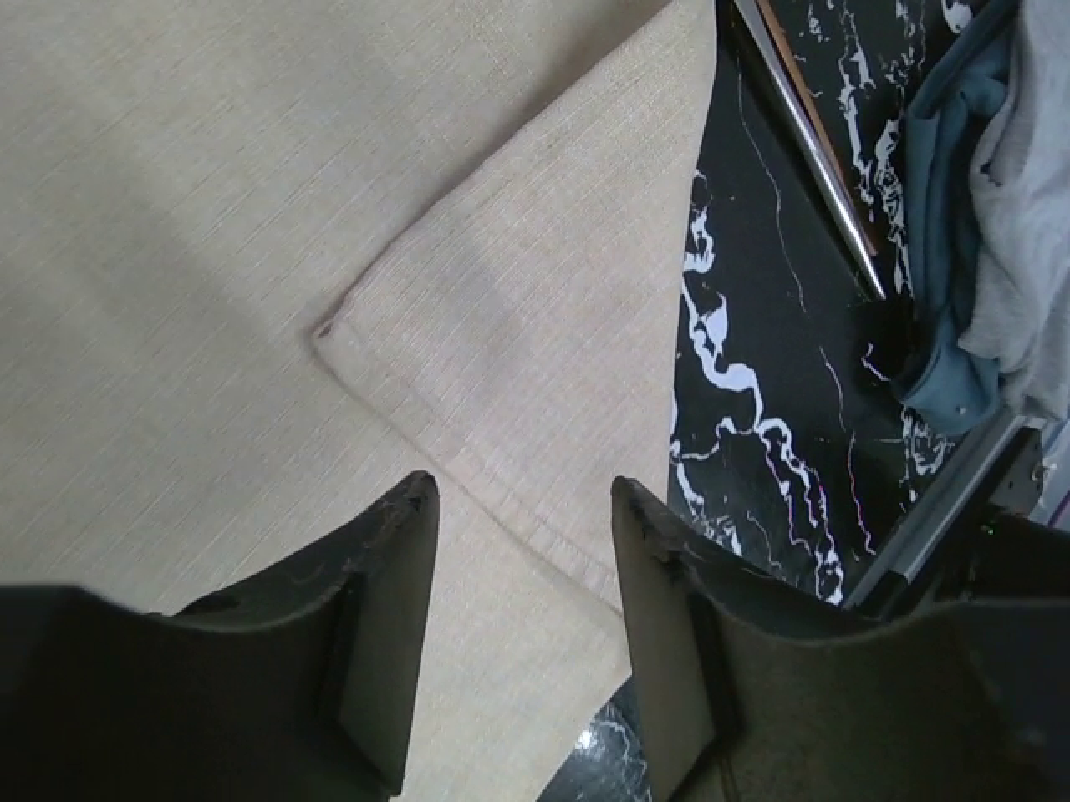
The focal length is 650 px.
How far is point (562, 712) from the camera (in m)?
0.251
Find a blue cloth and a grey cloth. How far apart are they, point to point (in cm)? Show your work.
Blue cloth: pixel (948, 385), depth ≈ 33.3 cm
Grey cloth: pixel (1020, 167), depth ≈ 28.3 cm
Difference across the image ≈ 9.4 cm
Depth difference = 33.3 - 28.3 = 5.0 cm
Total distance = √(difference across the image² + depth difference²) = √(9.4² + 5.0²) = 10.6 cm
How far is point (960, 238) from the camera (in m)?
0.321
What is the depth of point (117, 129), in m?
0.137
